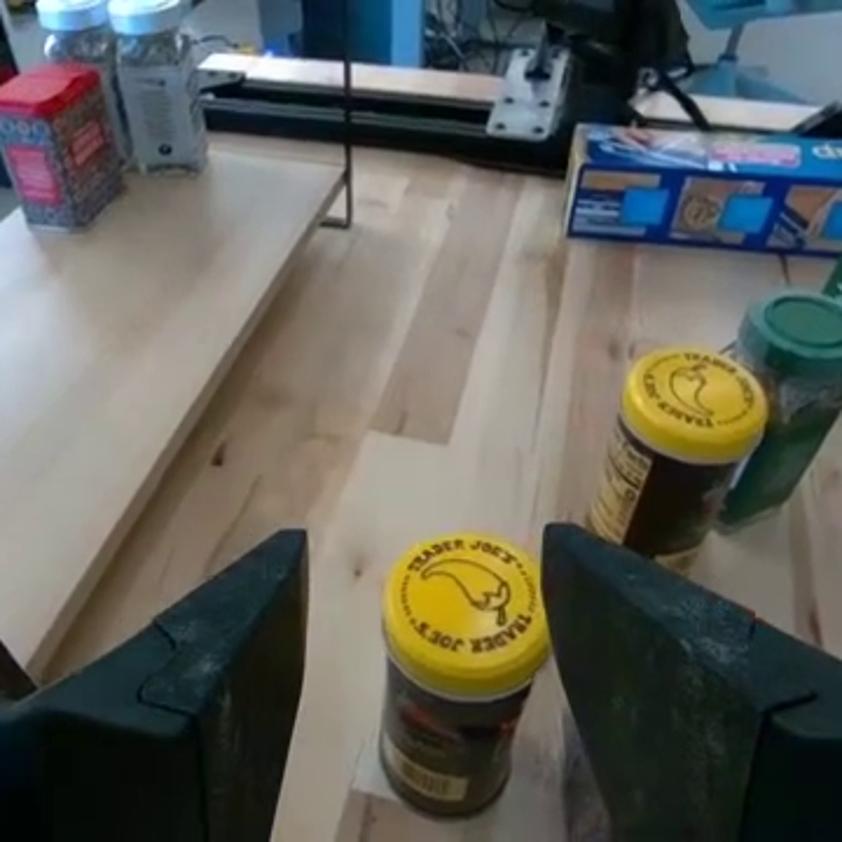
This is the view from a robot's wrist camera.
need width of the red tin
Answer in mm. Digits only.
76
What's the depth to the yellow-lidded jar, in mm? Digits only.
204
how far apart the red tin at (47, 141) and the yellow-lidded jar at (461, 630)
Answer in mm. Digits only.
376
